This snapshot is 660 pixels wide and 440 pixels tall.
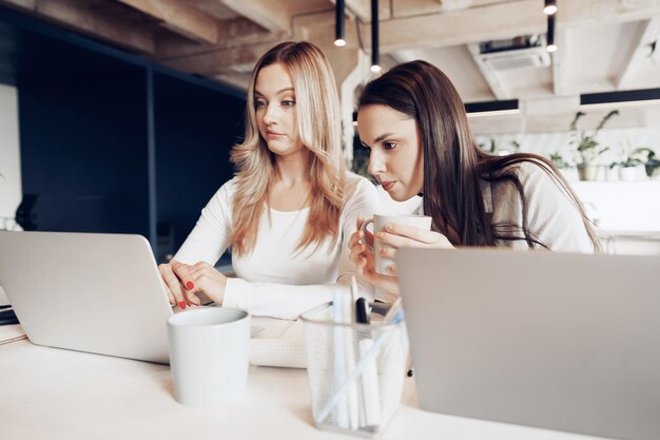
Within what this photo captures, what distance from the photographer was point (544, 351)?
1.70ft

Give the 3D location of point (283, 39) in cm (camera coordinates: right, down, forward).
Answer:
(-47, -180, 483)

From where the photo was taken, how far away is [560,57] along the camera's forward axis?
580cm

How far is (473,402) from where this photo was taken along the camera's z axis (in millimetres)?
572

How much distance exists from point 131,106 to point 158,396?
400cm

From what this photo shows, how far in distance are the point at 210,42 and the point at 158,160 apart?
157 centimetres

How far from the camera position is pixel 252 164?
1.71 m

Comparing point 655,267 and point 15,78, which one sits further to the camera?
point 15,78

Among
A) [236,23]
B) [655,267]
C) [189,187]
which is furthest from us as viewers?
[189,187]

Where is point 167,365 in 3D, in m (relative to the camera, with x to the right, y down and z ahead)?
(-0.27, 0.24, 0.80)

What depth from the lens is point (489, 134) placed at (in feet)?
34.9

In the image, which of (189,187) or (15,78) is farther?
(189,187)

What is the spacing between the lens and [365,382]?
0.55 metres

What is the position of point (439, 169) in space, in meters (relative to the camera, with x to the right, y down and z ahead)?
(0.27, -0.13, 1.21)

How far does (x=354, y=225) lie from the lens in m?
1.45

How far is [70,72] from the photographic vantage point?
4.31m

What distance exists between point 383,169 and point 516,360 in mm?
767

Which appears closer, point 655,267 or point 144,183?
point 655,267

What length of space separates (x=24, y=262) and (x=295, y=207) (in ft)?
2.96

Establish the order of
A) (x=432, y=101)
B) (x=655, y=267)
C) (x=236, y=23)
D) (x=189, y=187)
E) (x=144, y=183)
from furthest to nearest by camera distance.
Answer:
(x=189, y=187)
(x=236, y=23)
(x=144, y=183)
(x=432, y=101)
(x=655, y=267)

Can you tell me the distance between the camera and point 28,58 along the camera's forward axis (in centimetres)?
389

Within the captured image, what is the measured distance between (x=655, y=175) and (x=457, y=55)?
9.01 ft

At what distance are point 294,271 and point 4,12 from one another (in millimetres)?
2748
